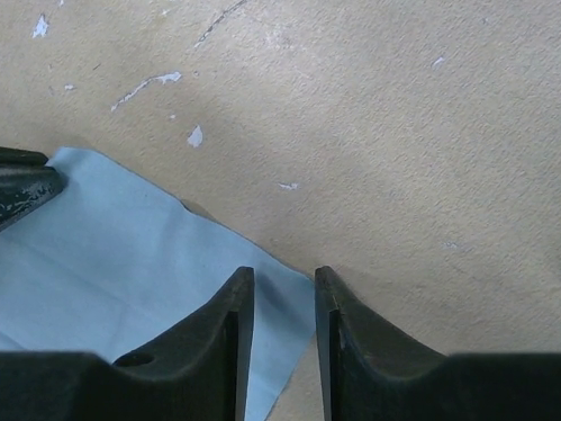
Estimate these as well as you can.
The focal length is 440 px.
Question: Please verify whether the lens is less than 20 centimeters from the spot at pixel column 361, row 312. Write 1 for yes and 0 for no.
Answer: 1

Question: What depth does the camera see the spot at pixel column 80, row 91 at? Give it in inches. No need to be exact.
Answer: Roughly 6 inches

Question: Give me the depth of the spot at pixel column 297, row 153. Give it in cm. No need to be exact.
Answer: Roughly 15 centimeters

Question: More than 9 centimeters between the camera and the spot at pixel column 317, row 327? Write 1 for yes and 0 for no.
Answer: 1

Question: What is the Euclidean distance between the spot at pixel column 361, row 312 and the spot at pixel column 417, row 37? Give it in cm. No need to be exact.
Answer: Roughly 8 centimeters

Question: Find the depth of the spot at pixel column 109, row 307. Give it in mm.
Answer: Roughly 179 millimeters

